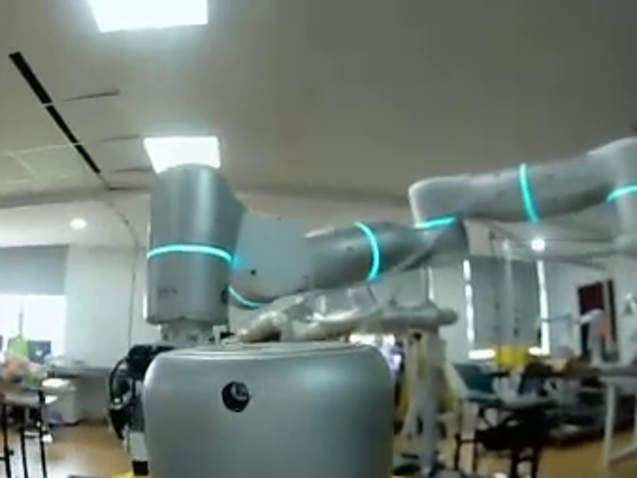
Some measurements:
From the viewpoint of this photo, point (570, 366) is 130 in away.
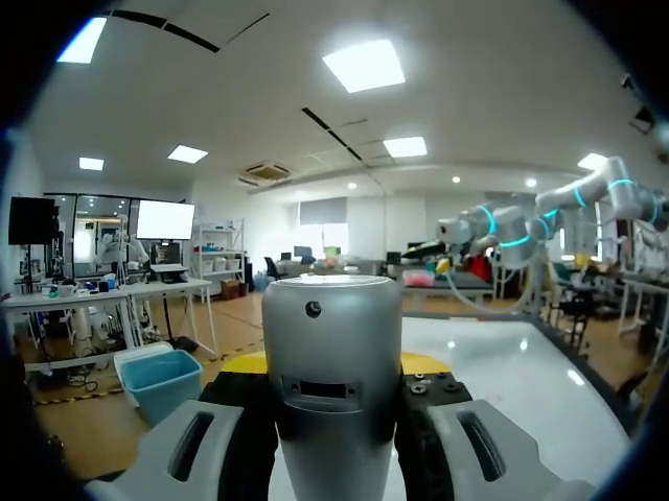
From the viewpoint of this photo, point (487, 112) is 69 in away.
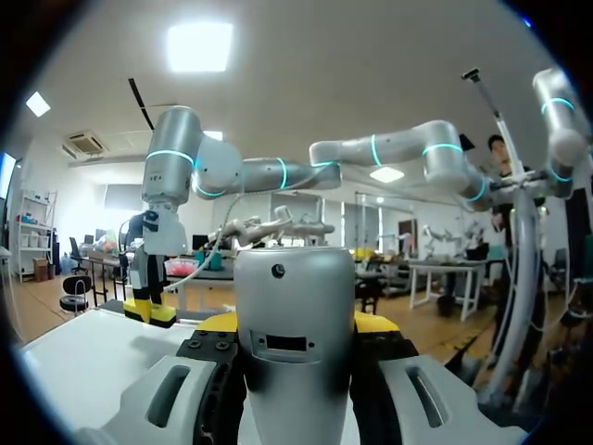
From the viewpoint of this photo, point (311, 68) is 57 in away.
